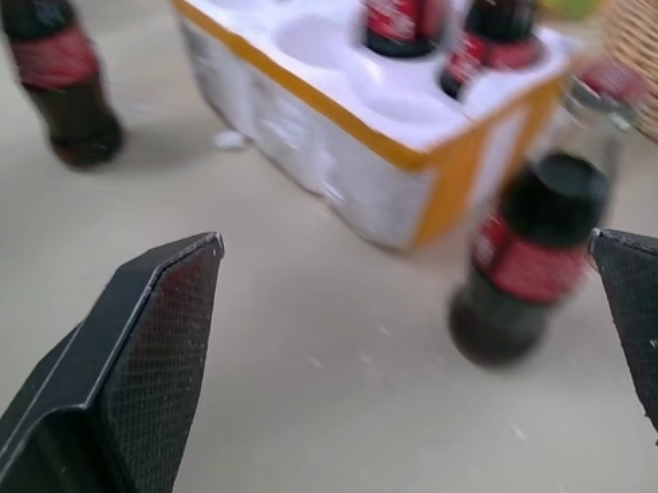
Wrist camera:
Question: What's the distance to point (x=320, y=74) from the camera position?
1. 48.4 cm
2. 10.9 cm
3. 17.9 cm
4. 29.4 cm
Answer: 4

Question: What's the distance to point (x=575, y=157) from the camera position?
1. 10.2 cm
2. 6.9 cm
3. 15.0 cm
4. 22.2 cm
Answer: 4

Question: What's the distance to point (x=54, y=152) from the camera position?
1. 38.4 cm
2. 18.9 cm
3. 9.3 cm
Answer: 1

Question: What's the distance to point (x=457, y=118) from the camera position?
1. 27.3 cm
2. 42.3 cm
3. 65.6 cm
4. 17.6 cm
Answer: 1

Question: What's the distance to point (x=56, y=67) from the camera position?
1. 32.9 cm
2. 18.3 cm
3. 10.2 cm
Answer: 1

